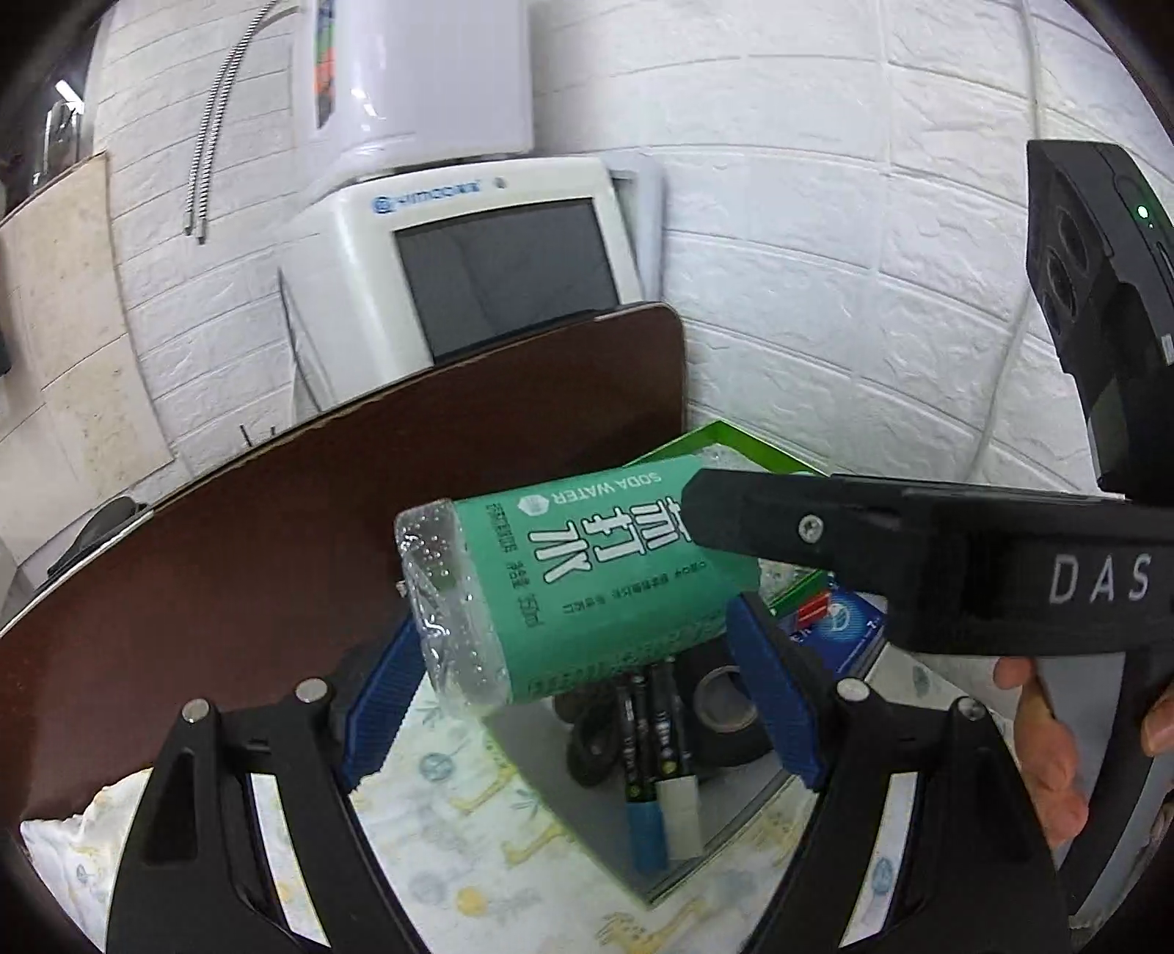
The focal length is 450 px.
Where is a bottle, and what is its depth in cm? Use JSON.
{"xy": [540, 591], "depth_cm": 10.9}
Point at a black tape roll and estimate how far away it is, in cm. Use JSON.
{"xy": [727, 733], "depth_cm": 19.1}
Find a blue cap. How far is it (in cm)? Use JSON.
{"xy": [646, 826], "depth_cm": 15.4}
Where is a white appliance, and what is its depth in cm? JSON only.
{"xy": [405, 273], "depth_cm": 21.8}
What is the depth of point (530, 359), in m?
0.242
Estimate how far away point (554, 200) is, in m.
0.266
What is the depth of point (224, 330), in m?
0.461
